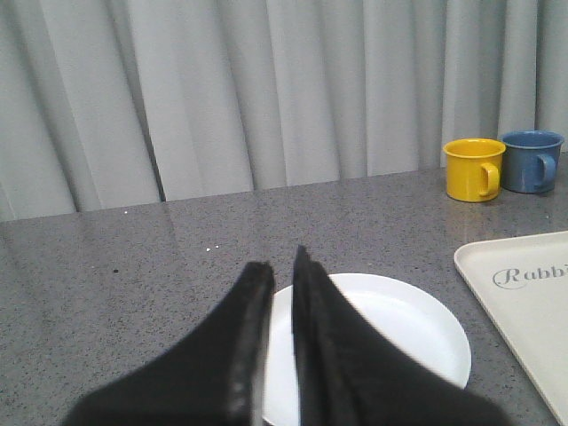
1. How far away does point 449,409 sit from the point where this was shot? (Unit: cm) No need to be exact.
6 cm.
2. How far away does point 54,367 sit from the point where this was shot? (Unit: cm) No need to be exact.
40 cm.
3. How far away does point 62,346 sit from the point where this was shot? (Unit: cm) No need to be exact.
43 cm.
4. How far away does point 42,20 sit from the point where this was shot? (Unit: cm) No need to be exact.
64 cm.
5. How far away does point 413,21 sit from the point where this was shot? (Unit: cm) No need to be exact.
64 cm.
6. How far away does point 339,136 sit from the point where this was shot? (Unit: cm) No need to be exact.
72 cm.
